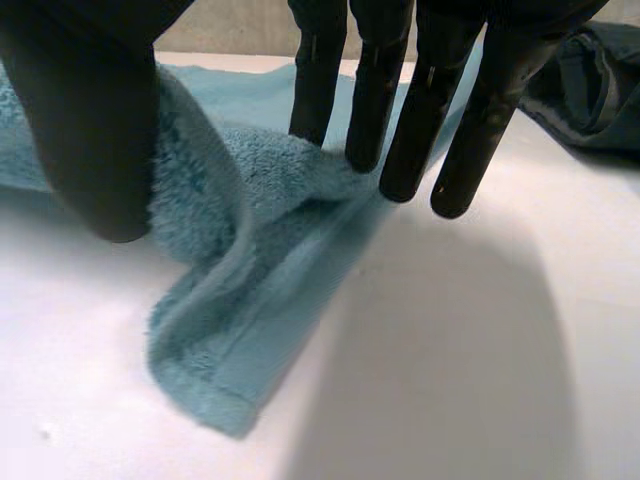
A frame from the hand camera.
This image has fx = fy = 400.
Need the farther of the surface at (323, 314) and the surface at (178, 36) from the camera. surface at (178, 36)
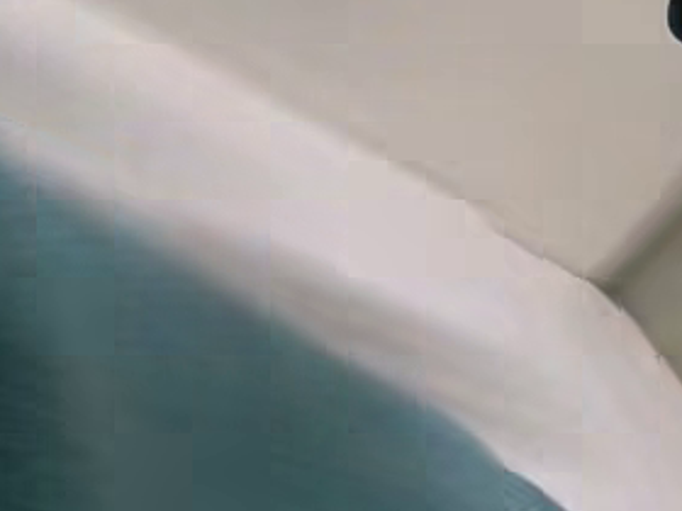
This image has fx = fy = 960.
Need the farther of the surface at (166, 237) and the surface at (325, 237) from the camera. surface at (325, 237)
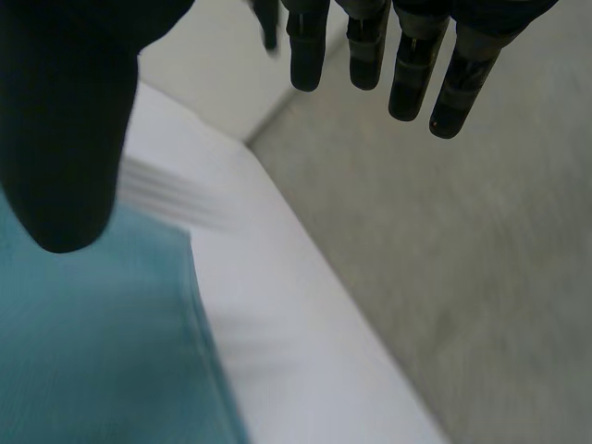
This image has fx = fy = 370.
Need the farther of the surface at (532, 75) and the surface at (18, 240) from the camera. surface at (532, 75)
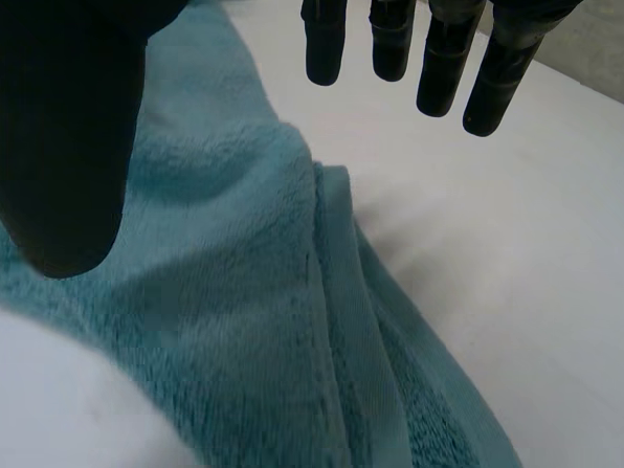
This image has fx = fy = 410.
Need the farther of the surface at (449, 354) and the surface at (76, 400) from the camera. surface at (449, 354)
